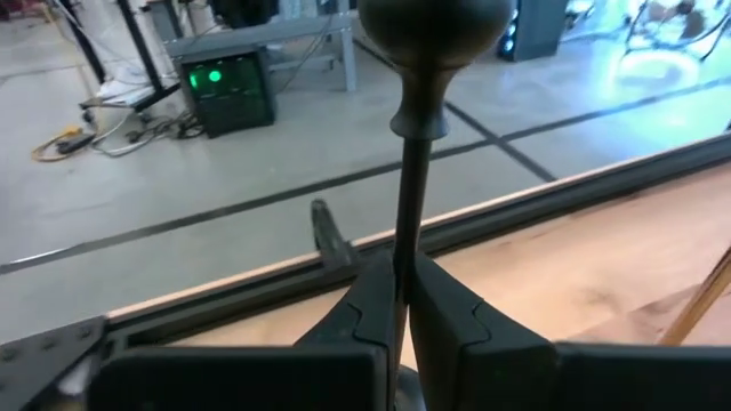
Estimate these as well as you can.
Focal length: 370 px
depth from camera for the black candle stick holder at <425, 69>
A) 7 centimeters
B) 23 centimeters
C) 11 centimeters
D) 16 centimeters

A)

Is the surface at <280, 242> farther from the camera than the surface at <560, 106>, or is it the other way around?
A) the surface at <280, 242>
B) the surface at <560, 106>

B)

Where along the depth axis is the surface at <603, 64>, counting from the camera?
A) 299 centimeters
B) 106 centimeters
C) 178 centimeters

A)

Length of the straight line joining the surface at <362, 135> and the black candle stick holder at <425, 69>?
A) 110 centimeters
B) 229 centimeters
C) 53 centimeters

B)

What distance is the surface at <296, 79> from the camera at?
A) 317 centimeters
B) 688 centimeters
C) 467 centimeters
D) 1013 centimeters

A)

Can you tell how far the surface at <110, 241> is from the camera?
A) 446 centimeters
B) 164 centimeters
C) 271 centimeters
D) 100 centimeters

B)

